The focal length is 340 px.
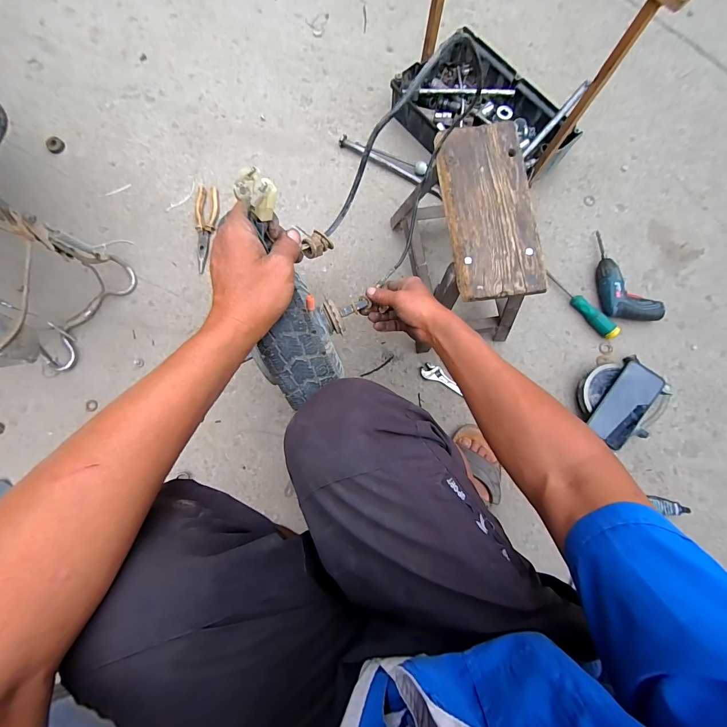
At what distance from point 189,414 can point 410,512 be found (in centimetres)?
18.6

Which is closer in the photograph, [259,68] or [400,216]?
[400,216]

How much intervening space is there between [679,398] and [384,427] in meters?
0.664

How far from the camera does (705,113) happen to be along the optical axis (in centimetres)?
69.7

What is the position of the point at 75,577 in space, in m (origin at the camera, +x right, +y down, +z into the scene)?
(-0.150, 0.111, 0.176)

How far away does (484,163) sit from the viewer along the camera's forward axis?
1.543ft

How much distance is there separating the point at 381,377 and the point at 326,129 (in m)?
0.565

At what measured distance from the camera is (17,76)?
0.749m

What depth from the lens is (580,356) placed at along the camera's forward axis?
26.26 inches

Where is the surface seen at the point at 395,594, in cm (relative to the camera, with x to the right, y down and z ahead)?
(2.7, 19.7, 28.9)

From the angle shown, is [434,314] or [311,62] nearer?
[434,314]

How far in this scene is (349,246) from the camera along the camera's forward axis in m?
0.715

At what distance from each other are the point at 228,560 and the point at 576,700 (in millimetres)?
226

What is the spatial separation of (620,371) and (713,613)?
50.6cm

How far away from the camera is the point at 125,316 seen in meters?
0.686

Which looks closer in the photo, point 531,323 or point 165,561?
point 165,561

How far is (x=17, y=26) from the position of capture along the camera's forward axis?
76.8cm

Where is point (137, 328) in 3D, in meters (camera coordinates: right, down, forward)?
(-0.459, -0.071, 0.687)

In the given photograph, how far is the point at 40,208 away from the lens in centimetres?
70.7

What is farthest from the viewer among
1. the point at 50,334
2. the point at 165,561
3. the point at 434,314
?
the point at 50,334

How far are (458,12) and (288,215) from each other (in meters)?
0.616

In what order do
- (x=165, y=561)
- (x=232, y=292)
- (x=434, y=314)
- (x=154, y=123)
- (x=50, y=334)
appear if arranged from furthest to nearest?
(x=154, y=123)
(x=50, y=334)
(x=434, y=314)
(x=232, y=292)
(x=165, y=561)

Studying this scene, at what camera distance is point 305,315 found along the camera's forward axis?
0.347 meters
